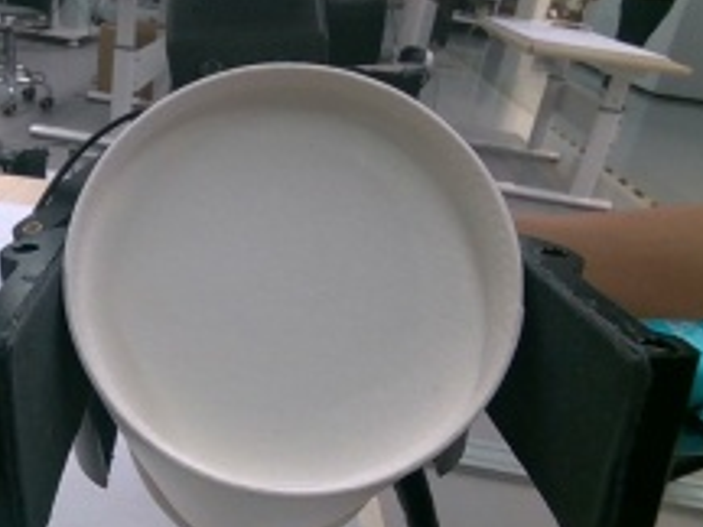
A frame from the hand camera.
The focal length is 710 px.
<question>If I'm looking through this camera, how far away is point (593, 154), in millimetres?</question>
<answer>2976</answer>
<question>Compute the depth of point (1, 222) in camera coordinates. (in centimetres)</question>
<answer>49.1</answer>
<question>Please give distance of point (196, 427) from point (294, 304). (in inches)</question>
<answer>0.7</answer>
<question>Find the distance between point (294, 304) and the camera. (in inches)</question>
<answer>3.3</answer>
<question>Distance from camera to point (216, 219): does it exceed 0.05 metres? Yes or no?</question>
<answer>yes</answer>
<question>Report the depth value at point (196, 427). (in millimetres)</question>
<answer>76</answer>
